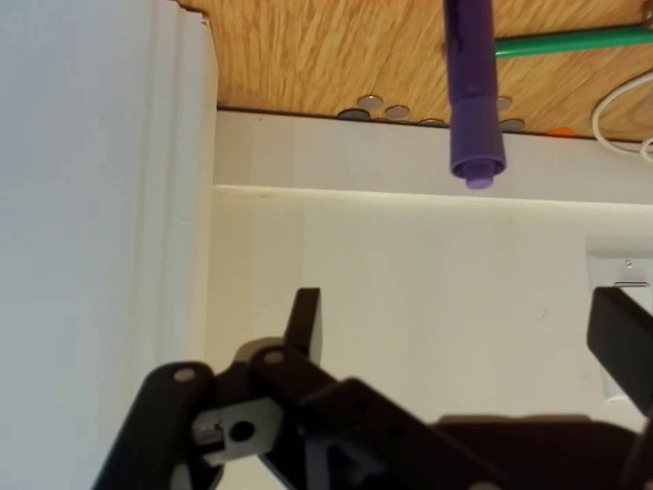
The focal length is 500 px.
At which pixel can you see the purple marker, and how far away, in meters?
(474, 89), 0.160 meters

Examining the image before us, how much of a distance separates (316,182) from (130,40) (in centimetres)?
14.6

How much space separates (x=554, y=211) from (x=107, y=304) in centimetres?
31.9

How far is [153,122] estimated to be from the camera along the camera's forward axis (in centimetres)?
23.9

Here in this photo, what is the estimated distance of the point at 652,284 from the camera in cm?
37.7

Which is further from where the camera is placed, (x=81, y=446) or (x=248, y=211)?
(x=248, y=211)

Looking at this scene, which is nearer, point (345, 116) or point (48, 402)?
point (48, 402)

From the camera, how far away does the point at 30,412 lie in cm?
20.2

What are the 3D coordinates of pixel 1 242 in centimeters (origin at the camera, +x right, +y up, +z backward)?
(-13.2, 0.1, -21.5)

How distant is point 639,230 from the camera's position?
0.386m

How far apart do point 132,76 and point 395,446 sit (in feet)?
0.721

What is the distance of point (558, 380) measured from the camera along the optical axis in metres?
0.348

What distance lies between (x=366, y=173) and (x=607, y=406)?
244 mm

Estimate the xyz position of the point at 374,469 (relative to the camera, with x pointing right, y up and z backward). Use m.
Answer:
(0.008, -0.036, -0.079)

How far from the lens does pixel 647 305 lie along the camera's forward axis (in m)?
0.372

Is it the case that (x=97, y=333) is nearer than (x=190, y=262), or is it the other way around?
(x=97, y=333)

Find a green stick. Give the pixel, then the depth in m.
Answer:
(578, 42), 0.261 m

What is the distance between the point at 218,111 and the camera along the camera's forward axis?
352 mm

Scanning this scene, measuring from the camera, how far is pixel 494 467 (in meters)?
0.072
